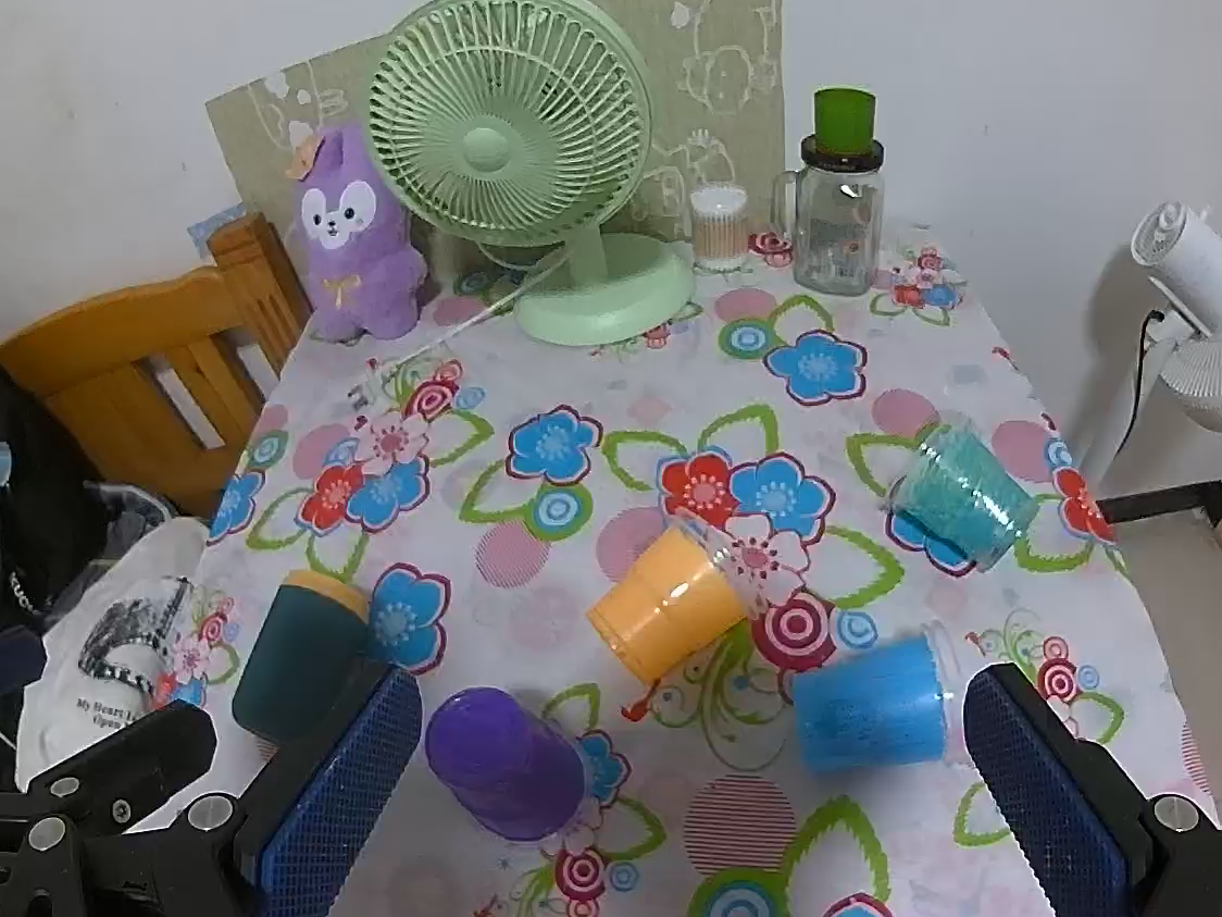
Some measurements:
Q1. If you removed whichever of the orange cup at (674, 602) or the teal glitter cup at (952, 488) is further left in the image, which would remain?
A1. the teal glitter cup

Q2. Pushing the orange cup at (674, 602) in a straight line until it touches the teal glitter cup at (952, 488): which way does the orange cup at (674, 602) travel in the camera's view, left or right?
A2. right

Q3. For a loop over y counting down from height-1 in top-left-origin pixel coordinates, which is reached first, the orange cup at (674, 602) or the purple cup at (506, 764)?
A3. the purple cup

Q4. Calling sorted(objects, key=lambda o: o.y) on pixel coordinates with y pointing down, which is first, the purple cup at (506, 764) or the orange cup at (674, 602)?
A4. the orange cup

